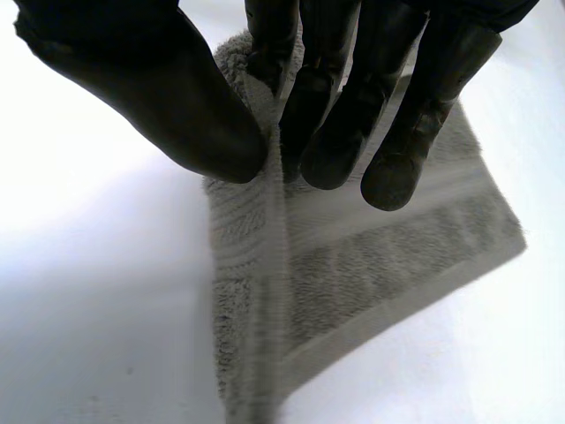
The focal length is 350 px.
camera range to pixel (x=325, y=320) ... 22 centimeters
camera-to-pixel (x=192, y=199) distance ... 20 centimeters
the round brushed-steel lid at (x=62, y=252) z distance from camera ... no round brushed-steel lid in view
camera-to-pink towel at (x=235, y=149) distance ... not in frame
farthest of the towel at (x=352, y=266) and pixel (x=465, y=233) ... pixel (x=465, y=233)
